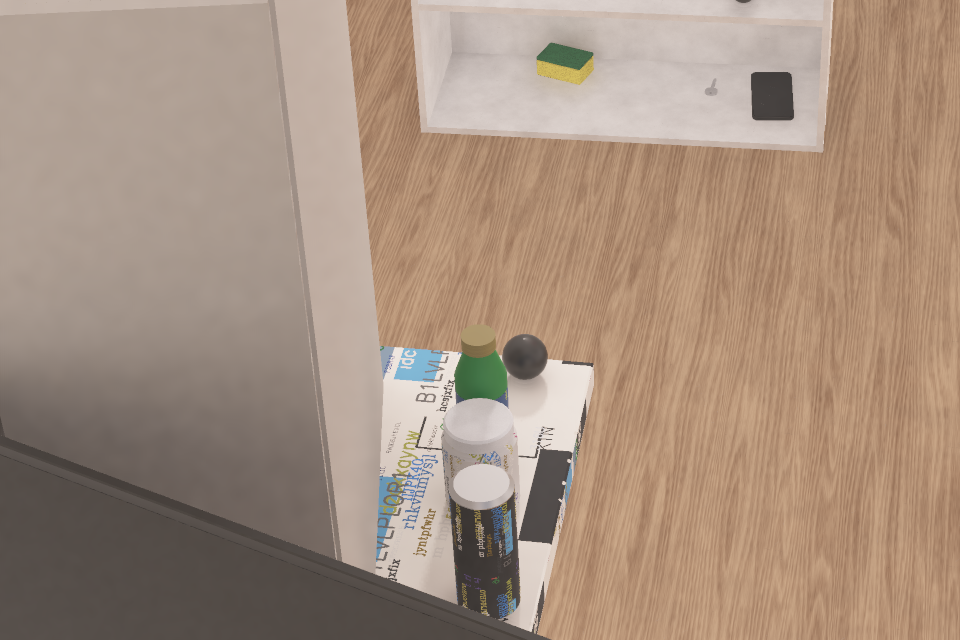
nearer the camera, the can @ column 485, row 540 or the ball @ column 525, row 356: The can
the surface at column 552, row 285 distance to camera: 3.57 m
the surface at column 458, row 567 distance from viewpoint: 1.82 m
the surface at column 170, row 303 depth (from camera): 1.44 m
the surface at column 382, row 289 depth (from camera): 3.58 m
